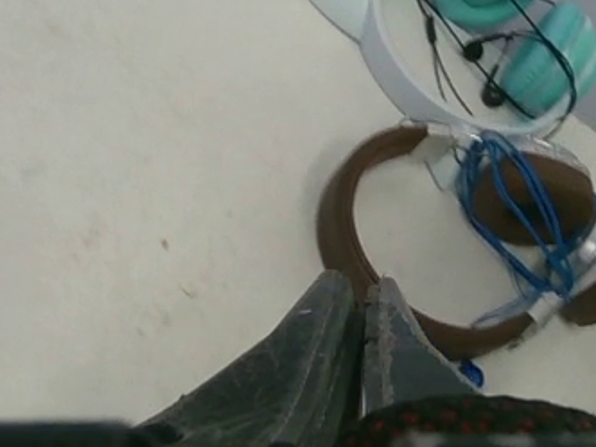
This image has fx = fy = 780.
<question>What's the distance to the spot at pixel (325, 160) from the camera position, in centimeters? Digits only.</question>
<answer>48.3</answer>
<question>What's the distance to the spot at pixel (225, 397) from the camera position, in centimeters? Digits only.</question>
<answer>8.9</answer>
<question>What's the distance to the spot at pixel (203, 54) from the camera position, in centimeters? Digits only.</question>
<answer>48.0</answer>
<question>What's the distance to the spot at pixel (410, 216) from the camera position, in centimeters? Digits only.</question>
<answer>49.2</answer>
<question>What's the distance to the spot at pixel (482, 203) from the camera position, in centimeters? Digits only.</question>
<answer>49.1</answer>
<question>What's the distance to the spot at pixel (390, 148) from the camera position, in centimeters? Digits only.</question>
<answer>46.9</answer>
